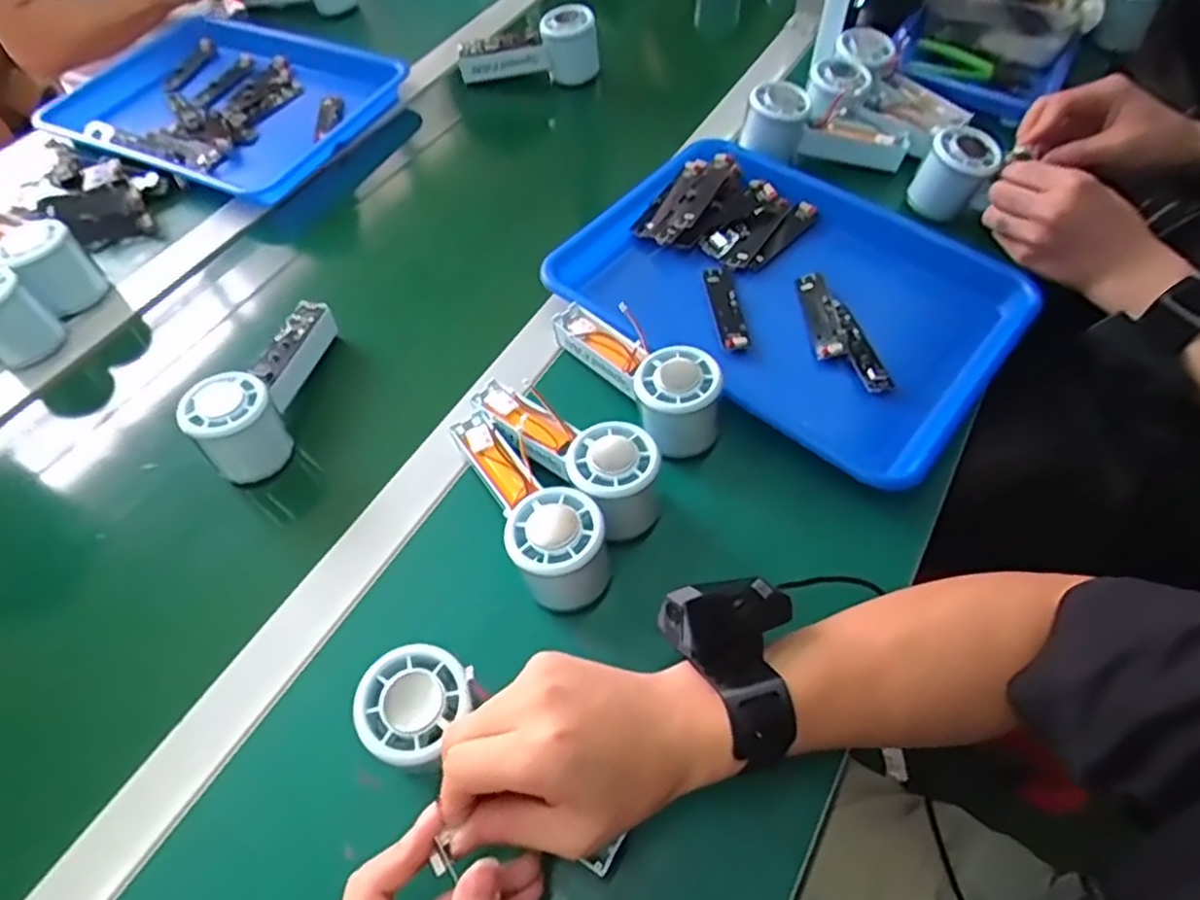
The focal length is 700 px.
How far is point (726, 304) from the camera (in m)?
0.557
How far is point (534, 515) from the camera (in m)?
0.424
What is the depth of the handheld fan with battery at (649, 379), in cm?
50.1
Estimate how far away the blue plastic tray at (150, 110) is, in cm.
76.7
